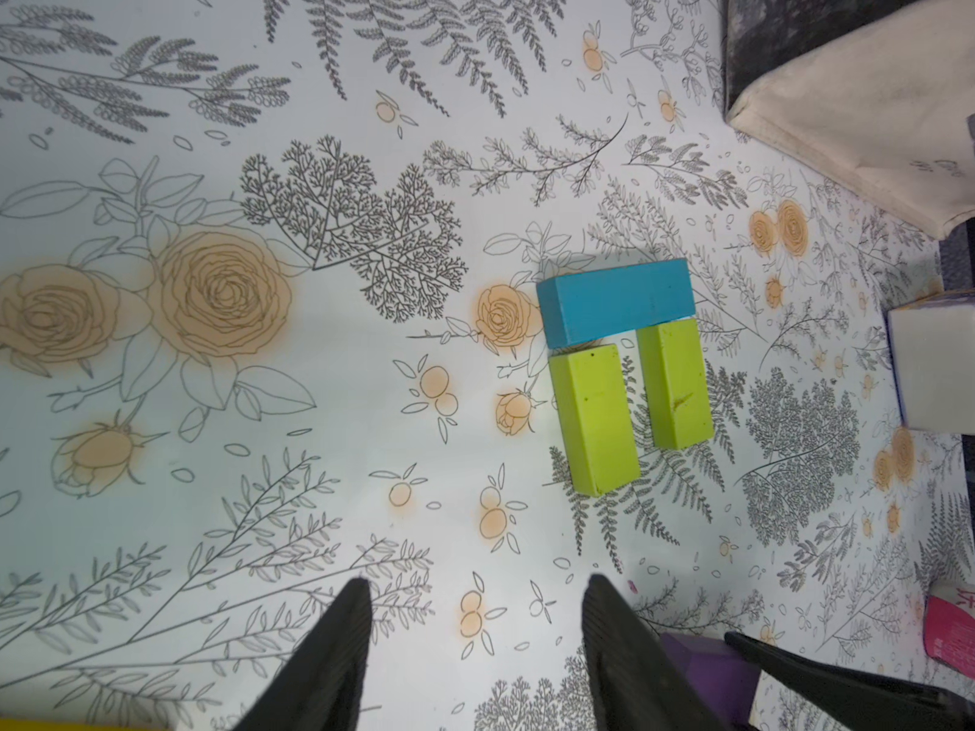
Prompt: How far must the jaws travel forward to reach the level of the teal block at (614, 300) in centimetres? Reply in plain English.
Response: About 12.2 centimetres along the axis.

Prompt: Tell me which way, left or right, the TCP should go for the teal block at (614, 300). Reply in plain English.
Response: Right, no doubt.

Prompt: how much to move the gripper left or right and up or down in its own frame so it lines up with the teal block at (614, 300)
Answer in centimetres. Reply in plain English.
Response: It's 6.7 centimetres to the right and 2.6 centimetres up.

